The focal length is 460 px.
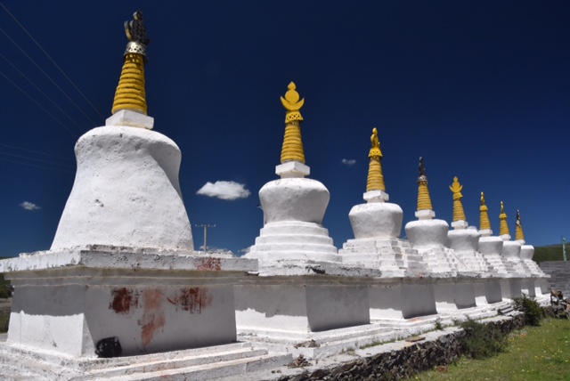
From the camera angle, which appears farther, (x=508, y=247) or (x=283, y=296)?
(x=508, y=247)

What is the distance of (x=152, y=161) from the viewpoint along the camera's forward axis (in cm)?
575

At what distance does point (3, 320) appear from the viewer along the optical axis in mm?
13219

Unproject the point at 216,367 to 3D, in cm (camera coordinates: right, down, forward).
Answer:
(-73, 190, 495)

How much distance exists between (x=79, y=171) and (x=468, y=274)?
12.4 metres

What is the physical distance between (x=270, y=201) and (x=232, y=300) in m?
3.29

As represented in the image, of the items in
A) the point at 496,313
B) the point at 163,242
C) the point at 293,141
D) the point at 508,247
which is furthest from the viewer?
the point at 508,247

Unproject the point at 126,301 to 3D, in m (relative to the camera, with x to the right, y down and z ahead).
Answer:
(-1.66, 1.16, 4.80)

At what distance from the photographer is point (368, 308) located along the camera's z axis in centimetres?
893

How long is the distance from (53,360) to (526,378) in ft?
24.4

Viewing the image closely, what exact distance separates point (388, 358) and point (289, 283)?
1936 millimetres

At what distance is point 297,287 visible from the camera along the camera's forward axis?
7480mm

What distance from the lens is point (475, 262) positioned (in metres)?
19.0

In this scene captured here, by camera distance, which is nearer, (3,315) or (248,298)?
(248,298)

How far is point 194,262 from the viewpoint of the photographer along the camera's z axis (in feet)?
17.1

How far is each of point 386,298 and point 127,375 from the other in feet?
23.5

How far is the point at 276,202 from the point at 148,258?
169 inches

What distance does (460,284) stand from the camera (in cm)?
1464

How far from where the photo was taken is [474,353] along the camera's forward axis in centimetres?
994

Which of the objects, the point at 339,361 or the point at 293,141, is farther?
the point at 293,141

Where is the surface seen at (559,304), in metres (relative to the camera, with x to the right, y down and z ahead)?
(11.72, 4.88, 19.61)

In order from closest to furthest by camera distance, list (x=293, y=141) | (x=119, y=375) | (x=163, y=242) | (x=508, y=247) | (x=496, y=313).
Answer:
1. (x=119, y=375)
2. (x=163, y=242)
3. (x=293, y=141)
4. (x=496, y=313)
5. (x=508, y=247)

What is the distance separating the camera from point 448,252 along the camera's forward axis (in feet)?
52.3
